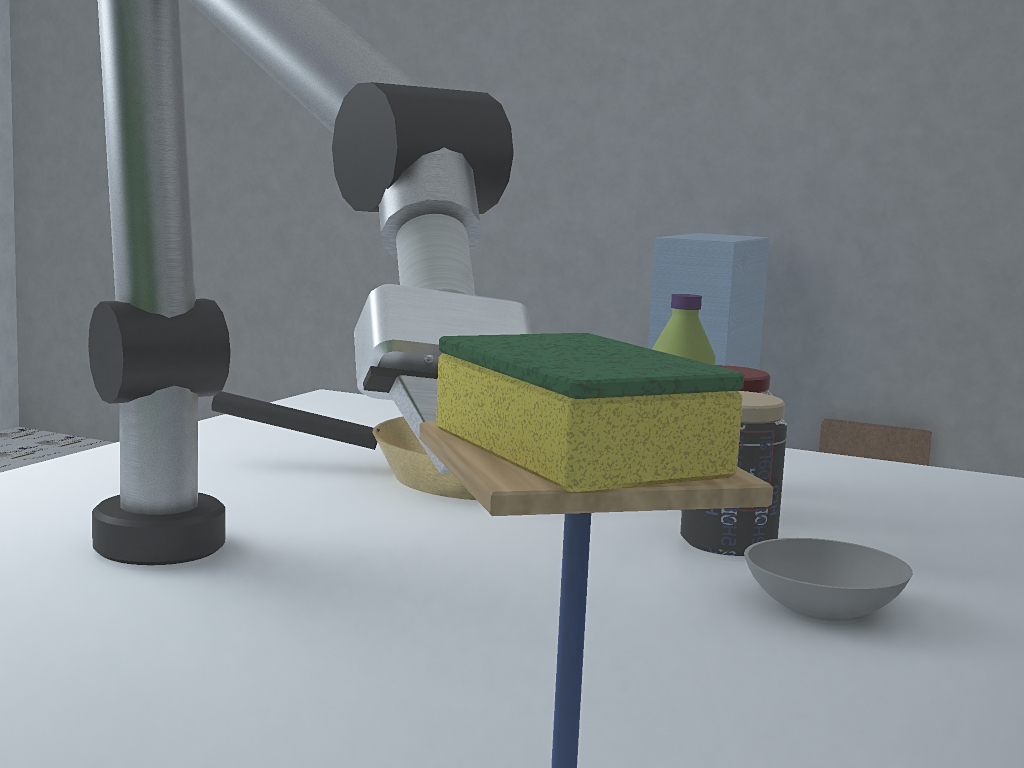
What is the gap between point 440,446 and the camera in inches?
18.13

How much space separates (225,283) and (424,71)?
1.083 m

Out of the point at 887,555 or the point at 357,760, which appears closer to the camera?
the point at 357,760

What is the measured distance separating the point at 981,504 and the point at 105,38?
0.927m

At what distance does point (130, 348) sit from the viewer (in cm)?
92.1

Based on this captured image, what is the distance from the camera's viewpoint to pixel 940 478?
136.1cm

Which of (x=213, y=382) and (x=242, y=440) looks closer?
(x=213, y=382)

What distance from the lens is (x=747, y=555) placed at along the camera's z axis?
0.930 m

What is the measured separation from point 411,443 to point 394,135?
64.3 cm

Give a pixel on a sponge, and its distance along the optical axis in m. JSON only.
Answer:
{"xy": [590, 409], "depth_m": 0.391}

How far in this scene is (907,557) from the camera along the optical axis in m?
1.062

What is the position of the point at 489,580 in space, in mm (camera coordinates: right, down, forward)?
(-17, 151, 954)

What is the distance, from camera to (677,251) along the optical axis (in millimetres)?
3098

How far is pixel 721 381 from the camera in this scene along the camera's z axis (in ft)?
1.357

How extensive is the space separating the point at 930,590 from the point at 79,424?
4.354m

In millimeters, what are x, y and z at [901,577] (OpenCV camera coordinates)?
(288, 143, 918)

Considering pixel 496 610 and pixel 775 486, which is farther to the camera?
pixel 775 486

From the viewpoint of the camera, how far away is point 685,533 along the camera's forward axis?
3.496 ft
